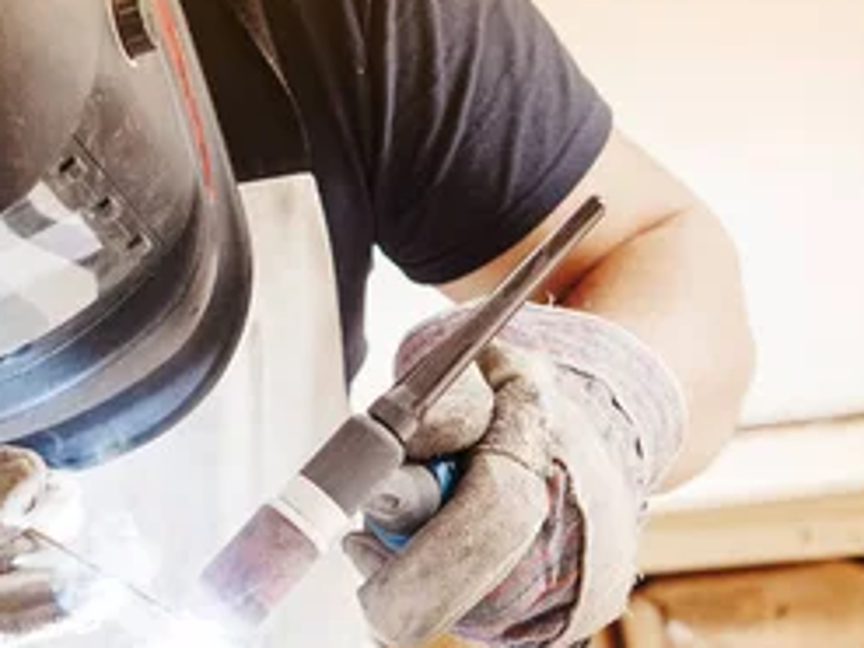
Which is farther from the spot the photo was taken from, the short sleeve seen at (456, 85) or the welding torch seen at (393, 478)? The short sleeve, I'd say.
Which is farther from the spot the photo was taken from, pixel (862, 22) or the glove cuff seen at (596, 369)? Pixel (862, 22), I'd say.
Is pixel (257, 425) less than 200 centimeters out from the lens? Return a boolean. true
